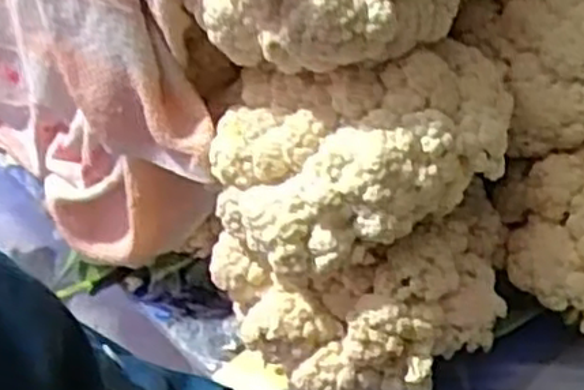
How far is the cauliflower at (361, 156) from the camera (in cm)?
51.4
